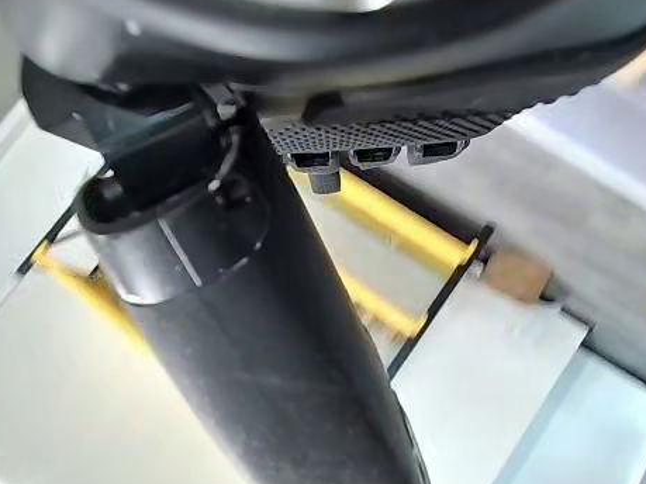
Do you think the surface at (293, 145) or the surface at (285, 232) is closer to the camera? The surface at (285, 232)
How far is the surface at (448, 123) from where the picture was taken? 7.4 cm
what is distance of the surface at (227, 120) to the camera 6.1 cm
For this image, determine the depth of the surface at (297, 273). 6.7 cm
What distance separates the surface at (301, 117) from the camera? 6.7 cm
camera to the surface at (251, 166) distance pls 6.2 cm
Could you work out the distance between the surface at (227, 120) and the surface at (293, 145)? 2.8 cm
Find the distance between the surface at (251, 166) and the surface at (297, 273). 1.8 cm
